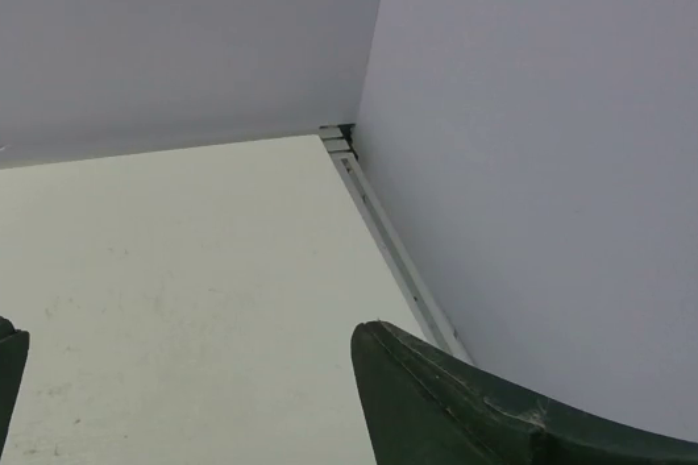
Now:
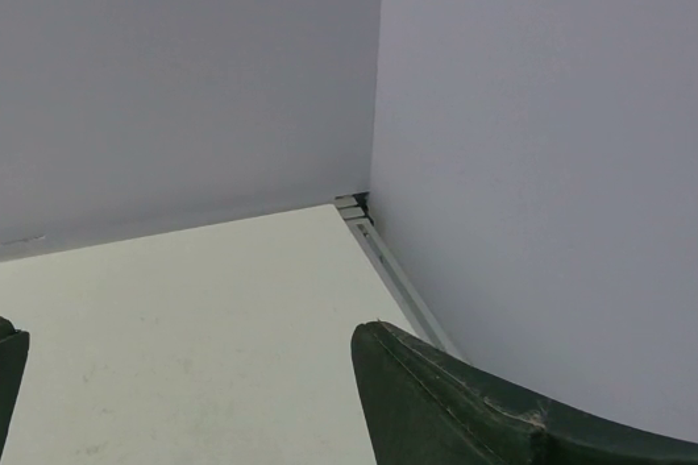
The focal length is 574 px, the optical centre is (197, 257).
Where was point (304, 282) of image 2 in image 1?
[284, 220]
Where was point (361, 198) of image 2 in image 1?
[346, 129]
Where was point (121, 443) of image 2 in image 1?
[86, 385]
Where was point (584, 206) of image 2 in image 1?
[603, 174]
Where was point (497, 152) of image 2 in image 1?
[511, 101]
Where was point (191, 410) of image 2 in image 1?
[161, 353]
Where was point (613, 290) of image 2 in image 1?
[619, 267]
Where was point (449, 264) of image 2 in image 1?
[437, 213]
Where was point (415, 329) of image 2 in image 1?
[395, 277]
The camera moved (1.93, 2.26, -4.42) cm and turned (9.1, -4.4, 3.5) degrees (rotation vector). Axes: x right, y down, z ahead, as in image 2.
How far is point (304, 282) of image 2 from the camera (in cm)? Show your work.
In image 1: (284, 220)
Lens distortion: small
With the camera's turn undone = (284, 220) rotated by (-9.1, 4.4, -3.5) degrees = (330, 305)
Parallax in x = 330 − 304 = 26 px
Pixels from centre = 330 − 197 = 133 px
Depth = (focal length × move right − pixels from centre × move ahead) ÷ parallax = (574 × 1.93 − 133 × (-4.42)) ÷ 26 = (1107.82 − (-587.86)) ÷ 26 = 1695.68 ÷ 26 = 65.2 cm
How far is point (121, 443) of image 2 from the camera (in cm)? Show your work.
In image 1: (86, 385)
Lens distortion: small
With the camera's turn undone = (86, 385) rotated by (-9.1, 4.4, -3.5) degrees = (138, 489)
Parallax in y = 489 − 443 = 46 px
Pixels from centre = 489 − 257 = 232 px
Depth = (focal length × move down − pixels from centre × move ahead) ÷ parallax = (574 × 2.26 − 232 × (-4.42)) ÷ 46 = (1297.24 − (-1025.44)) ÷ 46 = 2322.68 ÷ 46 = 50.5 cm
